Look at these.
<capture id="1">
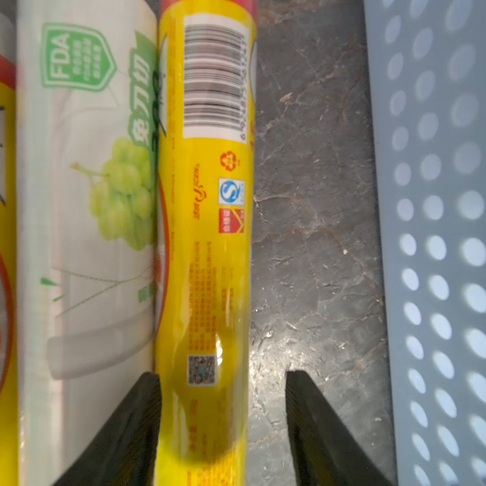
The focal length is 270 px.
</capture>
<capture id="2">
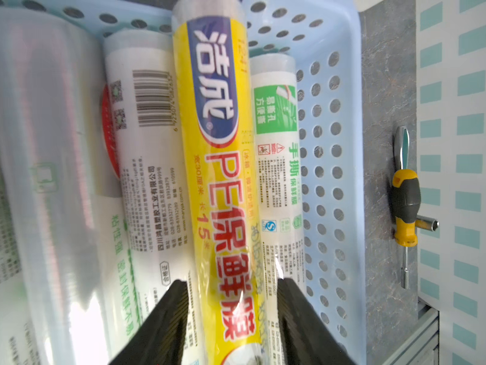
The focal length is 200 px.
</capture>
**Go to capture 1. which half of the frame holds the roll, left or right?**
Left

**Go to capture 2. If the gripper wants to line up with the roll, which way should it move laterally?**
Left

